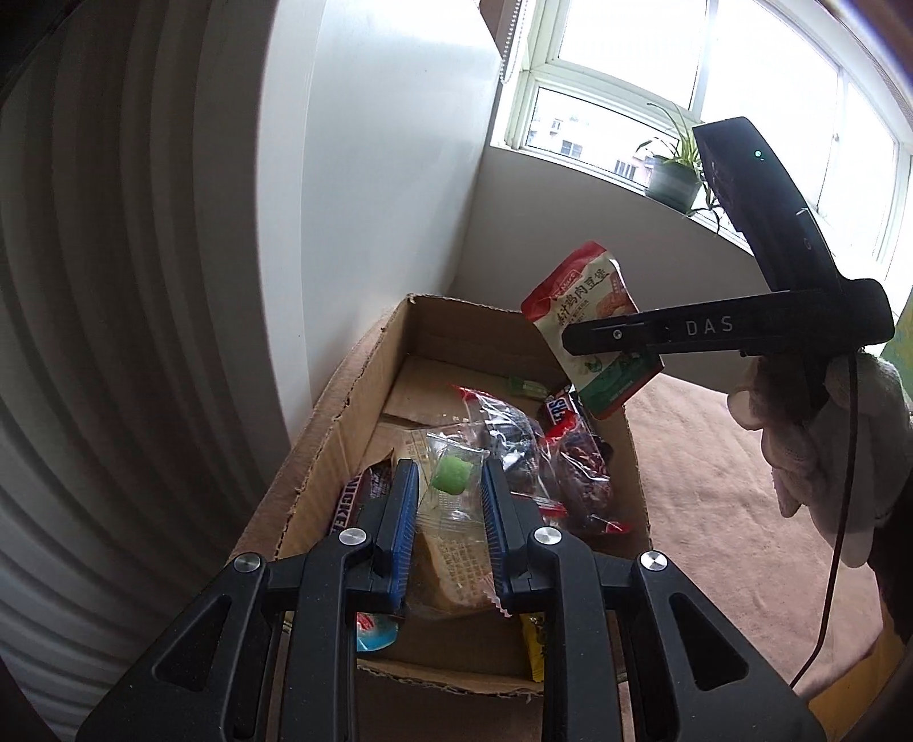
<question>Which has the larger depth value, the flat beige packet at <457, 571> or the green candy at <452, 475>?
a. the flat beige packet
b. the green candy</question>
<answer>a.</answer>
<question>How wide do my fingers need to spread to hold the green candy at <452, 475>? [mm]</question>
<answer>13 millimetres</answer>
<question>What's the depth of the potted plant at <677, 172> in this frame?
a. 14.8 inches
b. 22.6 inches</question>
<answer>b.</answer>
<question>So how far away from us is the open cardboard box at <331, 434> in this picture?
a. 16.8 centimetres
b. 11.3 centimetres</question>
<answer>a.</answer>
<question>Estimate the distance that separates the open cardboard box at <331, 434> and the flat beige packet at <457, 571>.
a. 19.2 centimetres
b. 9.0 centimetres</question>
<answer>b.</answer>
